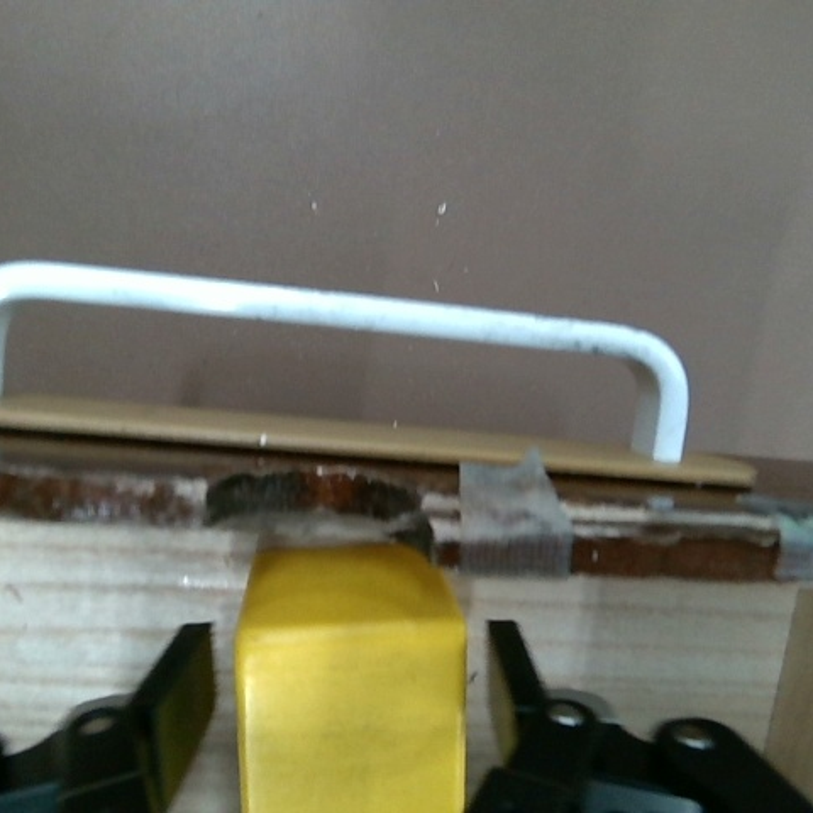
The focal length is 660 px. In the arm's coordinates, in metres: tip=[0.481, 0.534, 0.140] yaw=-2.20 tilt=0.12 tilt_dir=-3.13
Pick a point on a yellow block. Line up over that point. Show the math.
Yellow block: pixel (349, 636)
Spot straight below the gripper: (350, 647)
Error right in the picture ~ -0.001 m
Error up in the picture ~ 0.023 m
Picture right, in the arm's axes = (cos(yaw), sin(yaw)) = (cos(-2.20), sin(-2.20)) = (-0.589, -0.808)
Picture up, in the arm's axes = (-sin(yaw), cos(yaw)) = (0.808, -0.589)
Move = error right * picture right + error up * picture up = -0.001 * (-0.589, -0.808) + 0.023 * (0.808, -0.589) = (0.019, -0.013) m
Target = tip + move = (0.481, 0.534) + (0.019, -0.013) = (0.500, 0.521) m
Distance to move = sqrt(0.019**2 + (-0.013)**2) = 0.023 m
Lined up before the move (within 0.02 m)? 0.023 >= 0.02, so no
